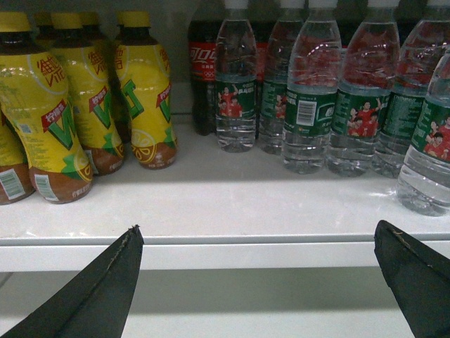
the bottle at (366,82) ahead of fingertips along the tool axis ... 26.2 centimetres.
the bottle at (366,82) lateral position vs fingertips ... Right 15.1 centimetres.
